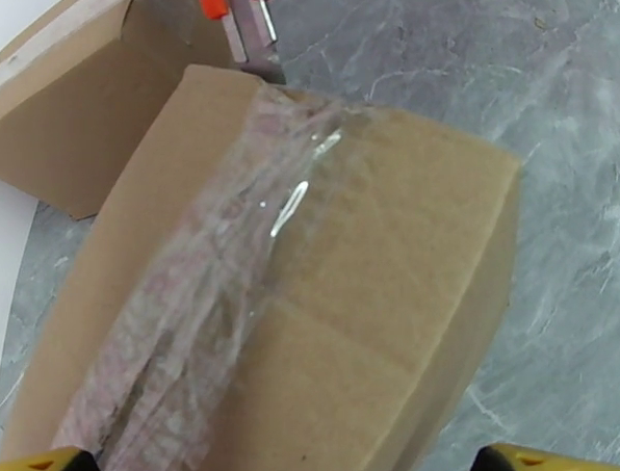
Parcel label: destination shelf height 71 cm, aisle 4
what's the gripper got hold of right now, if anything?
It doesn't look like it's holding anything; the jaws are wide apart.
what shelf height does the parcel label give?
71 cm
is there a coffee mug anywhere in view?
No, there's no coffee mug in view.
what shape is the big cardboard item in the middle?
Rectangular box shape
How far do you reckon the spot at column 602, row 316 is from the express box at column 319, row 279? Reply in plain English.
roughly 20.3 cm
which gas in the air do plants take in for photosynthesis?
Plants take in carbon dioxide for photosynthesis.
